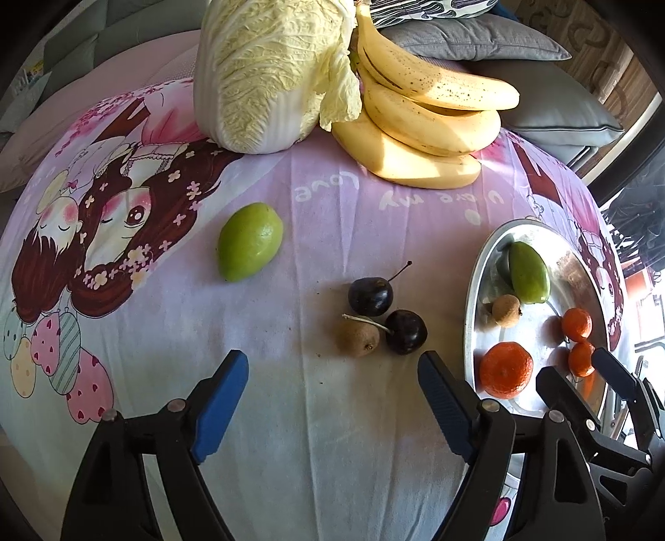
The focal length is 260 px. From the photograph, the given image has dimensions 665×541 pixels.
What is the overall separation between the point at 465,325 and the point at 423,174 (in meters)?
0.135

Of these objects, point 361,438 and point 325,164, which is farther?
point 325,164

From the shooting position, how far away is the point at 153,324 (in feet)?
0.470

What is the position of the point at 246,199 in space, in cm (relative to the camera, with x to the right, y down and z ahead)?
(-6.6, -6.7, 18.2)

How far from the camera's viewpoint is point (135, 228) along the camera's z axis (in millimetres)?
164

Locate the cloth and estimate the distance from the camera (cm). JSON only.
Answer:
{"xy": [316, 458], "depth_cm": 12.9}

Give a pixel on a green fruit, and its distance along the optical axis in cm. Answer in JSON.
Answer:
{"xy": [250, 241], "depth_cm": 14.4}

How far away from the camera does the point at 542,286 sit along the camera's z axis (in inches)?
6.21

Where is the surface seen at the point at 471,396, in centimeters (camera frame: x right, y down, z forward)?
(4.9, 3.9, 7.4)

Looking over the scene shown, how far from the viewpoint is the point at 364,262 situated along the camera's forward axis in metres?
0.175

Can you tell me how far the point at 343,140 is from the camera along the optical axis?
0.595ft

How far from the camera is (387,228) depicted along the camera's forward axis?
18.7cm

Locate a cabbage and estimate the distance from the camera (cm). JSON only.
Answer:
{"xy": [270, 71], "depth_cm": 10.6}

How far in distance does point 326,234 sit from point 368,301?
0.059m

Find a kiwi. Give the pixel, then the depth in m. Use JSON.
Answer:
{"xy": [358, 339], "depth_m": 0.140}

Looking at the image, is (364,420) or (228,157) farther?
(228,157)

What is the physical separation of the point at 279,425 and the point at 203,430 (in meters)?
0.083

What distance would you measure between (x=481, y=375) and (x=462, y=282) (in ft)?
0.238

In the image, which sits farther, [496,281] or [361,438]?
[496,281]

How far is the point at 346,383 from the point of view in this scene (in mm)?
148

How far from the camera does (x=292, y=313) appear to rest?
159mm
